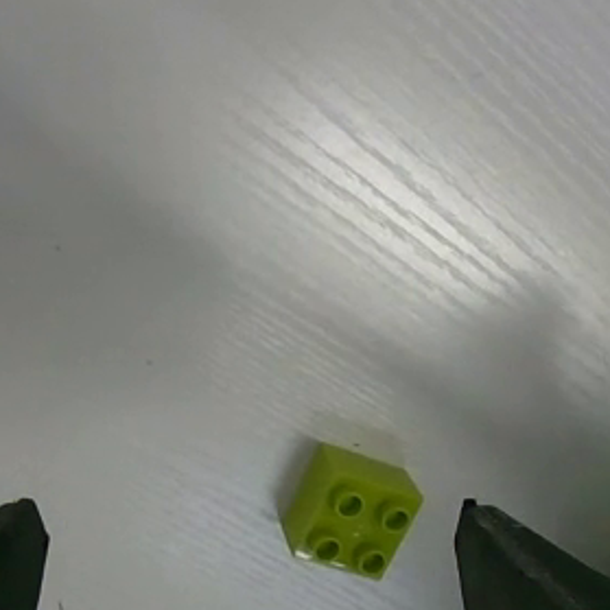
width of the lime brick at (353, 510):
0.035m.
